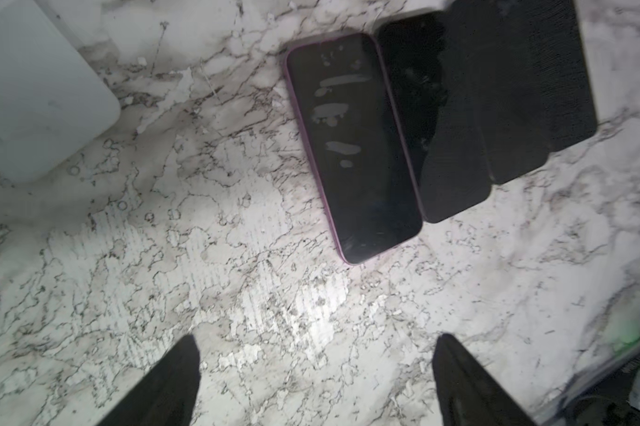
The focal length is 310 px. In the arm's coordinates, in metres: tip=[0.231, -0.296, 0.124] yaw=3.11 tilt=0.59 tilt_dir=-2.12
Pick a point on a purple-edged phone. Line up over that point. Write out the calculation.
Purple-edged phone: pixel (334, 69)
Going straight down, the gripper lands at: (254, 264)
Error right in the picture ≈ 0.052 m
Error up in the picture ≈ 0.124 m
Picture right, in the arm's axes = (cos(yaw), sin(yaw)) = (cos(3.11), sin(3.11)) = (-1.000, 0.032)
Picture up, in the arm's axes = (-sin(yaw), cos(yaw)) = (-0.032, -1.000)
Move = error right · picture right + error up · picture up = 0.052 · (-1.000, 0.032) + 0.124 · (-0.032, -1.000) = (-0.056, -0.122) m
Target = tip + move = (0.231, -0.296) + (-0.056, -0.122) = (0.175, -0.418) m
Length of the move = √((-0.056)² + (-0.122)²) = 0.134 m
Already lined up (within 0.02 m)? 0.134 ≥ 0.02, so no
